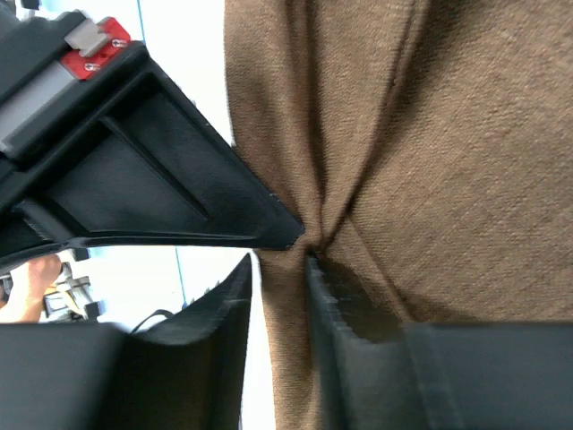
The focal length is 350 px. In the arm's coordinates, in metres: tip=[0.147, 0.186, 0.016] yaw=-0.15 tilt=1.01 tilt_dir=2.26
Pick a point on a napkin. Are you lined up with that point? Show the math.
Napkin: pixel (448, 179)
Going straight down, the gripper lands at: (280, 264)
Offset right in the picture ≈ 0.060 m
Offset up in the picture ≈ 0.042 m
Picture right, in the arm's axes = (cos(yaw), sin(yaw)) = (cos(-0.15), sin(-0.15)) = (0.989, -0.149)
Picture up, in the arm's axes = (-sin(yaw), cos(yaw)) = (0.149, 0.989)
Move = offset right × picture right + offset up × picture up = 0.060 × (0.989, -0.149) + 0.042 × (0.149, 0.989) = (0.066, 0.033) m
Goal = tip + move = (0.147, 0.186) + (0.066, 0.033) = (0.213, 0.219) m
Length of the move = √(0.066² + 0.033²) = 0.074 m
Lined up (within 0.02 m)? 0.074 ≥ 0.02, so no
